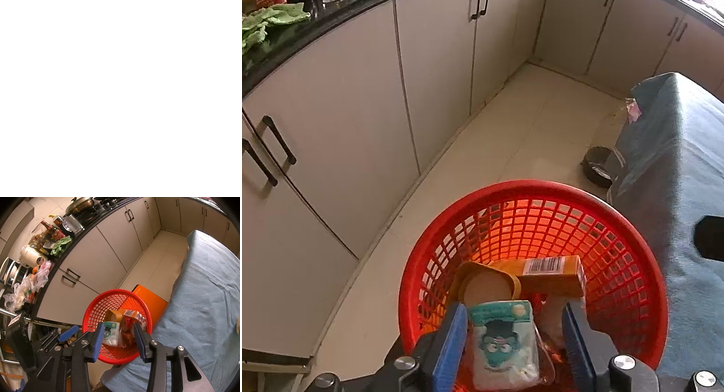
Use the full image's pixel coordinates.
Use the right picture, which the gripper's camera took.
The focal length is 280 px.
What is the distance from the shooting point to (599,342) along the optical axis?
0.076 metres

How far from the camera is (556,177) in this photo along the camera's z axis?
117.2cm

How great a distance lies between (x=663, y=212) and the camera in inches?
9.94

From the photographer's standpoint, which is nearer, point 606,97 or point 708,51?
point 708,51

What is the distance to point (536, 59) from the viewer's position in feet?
5.371

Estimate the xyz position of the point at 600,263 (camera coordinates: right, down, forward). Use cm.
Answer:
(11.6, 6.5, 25.2)

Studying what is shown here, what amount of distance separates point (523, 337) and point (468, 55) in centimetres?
99.0

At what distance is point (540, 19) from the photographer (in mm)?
1407

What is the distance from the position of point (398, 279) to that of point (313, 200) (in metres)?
0.448

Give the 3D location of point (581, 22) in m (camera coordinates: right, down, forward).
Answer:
(0.516, -1.010, 1.299)

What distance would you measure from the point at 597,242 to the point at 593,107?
57.02 inches

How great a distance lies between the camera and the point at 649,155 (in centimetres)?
37.7

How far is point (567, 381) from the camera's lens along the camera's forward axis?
0.701ft

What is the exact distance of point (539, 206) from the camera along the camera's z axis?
25.1 cm

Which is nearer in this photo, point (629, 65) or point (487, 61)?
point (487, 61)

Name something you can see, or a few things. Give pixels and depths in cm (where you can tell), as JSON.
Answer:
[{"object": "red mesh basket", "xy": [612, 212]}, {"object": "cluttered black counter", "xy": [288, 37]}, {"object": "teal cartoon packet", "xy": [501, 346], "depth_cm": 20.3}, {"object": "yellow box", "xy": [553, 275], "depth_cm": 25.9}]

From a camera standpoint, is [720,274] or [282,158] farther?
[282,158]

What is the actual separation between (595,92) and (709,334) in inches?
65.68
